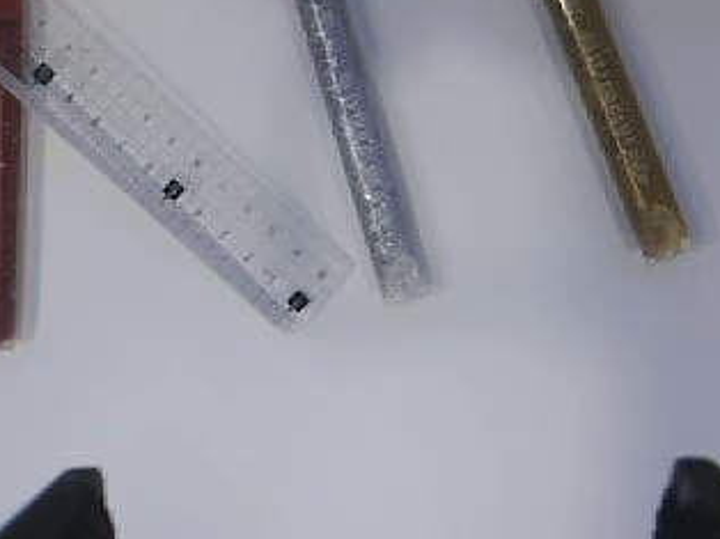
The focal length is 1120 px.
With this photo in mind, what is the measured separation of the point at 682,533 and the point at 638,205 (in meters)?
0.220

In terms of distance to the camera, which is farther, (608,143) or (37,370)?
(37,370)

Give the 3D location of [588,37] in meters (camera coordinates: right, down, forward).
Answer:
(0.064, -0.065, 0.312)

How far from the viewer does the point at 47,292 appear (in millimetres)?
350

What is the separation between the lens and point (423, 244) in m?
0.335

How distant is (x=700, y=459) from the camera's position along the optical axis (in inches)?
4.54

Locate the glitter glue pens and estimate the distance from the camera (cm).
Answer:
[345,74], 32.2 cm

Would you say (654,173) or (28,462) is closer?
(654,173)

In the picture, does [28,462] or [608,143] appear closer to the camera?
[608,143]

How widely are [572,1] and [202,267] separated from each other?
0.439 ft

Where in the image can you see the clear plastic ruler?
(120,118)

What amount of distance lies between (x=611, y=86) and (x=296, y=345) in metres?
0.120

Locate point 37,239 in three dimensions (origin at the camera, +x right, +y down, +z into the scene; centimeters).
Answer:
(-9.9, -0.9, 34.8)

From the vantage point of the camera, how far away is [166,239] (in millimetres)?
343

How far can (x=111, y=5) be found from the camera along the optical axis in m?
0.339

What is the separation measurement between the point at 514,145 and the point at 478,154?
1.1cm

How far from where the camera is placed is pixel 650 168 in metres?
0.315

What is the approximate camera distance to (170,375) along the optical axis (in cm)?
34.8

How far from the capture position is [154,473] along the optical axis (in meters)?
0.352
